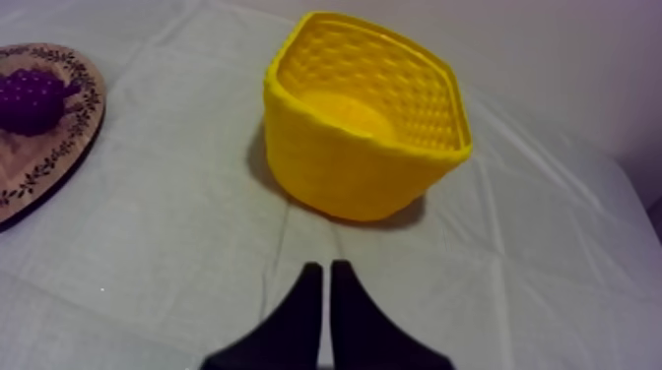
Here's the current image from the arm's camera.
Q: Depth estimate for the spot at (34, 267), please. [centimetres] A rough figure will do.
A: 21
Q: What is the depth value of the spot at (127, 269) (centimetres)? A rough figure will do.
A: 24
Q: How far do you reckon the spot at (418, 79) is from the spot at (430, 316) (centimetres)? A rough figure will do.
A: 27
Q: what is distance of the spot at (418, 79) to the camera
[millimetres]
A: 430
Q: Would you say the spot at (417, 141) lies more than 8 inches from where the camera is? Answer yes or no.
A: Yes.
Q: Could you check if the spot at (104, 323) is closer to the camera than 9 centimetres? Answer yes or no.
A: No.
